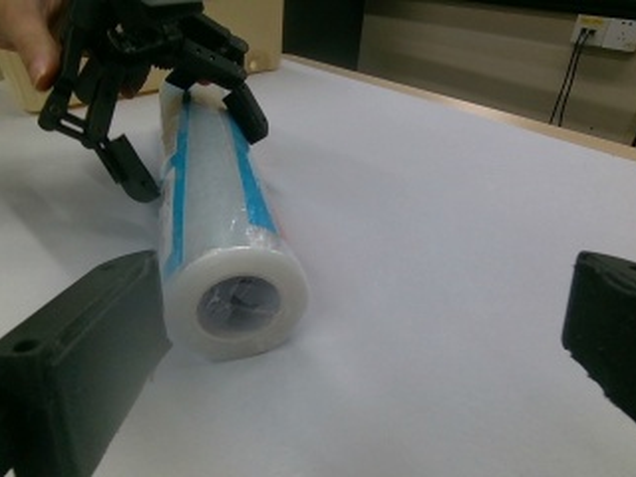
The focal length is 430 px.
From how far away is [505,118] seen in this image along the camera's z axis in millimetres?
460

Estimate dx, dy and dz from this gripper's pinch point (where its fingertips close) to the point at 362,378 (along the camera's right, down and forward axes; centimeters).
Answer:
(0.9, 5.3, 7.2)

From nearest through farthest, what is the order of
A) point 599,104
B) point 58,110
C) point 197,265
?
point 197,265 → point 58,110 → point 599,104

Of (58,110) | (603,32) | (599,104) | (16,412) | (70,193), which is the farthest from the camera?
(599,104)

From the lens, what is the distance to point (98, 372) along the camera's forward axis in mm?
66

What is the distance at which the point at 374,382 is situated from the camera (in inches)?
7.21

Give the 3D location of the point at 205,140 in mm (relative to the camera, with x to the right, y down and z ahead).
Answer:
(-65, -57, 250)

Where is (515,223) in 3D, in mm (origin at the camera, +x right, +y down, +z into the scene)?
(132, -10, 286)

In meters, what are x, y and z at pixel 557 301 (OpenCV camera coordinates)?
(0.126, 0.033, 0.225)

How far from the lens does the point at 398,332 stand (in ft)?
0.677

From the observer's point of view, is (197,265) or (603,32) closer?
(197,265)

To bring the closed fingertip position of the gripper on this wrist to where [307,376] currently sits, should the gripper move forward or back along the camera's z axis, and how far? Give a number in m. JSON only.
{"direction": "forward", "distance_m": 0.073}

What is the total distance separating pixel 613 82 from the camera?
1.289 m

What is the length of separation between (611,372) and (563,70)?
5.111ft

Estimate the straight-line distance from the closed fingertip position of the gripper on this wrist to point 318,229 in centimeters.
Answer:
16.6

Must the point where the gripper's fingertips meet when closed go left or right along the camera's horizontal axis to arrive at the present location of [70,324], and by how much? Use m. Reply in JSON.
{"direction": "left", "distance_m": 0.046}

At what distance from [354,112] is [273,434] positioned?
37.3 centimetres

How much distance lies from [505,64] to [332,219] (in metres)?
1.431

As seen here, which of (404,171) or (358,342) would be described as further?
(404,171)

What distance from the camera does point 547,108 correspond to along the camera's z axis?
4.653 feet

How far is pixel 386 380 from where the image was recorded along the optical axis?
184mm

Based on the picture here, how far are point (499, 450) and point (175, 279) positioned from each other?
136 mm

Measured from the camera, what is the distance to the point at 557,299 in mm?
226

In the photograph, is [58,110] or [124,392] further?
[58,110]

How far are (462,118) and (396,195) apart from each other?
196mm

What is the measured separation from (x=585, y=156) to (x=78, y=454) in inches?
17.01

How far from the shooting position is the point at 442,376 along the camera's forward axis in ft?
0.610
